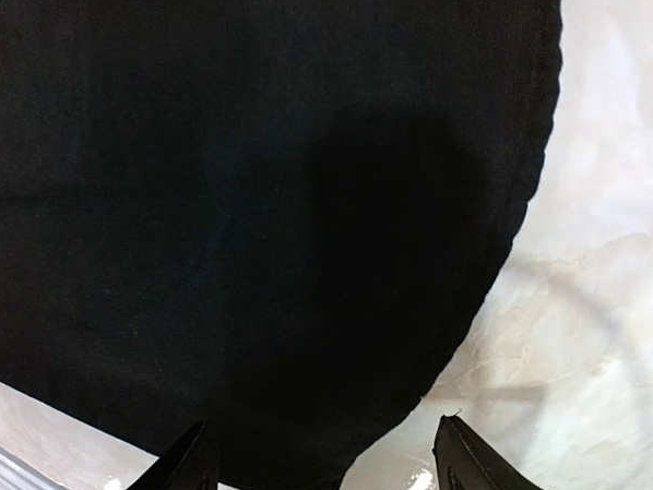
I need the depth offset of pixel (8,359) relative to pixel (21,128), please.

1.0 inches

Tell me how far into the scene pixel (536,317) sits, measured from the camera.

3.8 inches

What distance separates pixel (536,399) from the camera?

4.2 inches

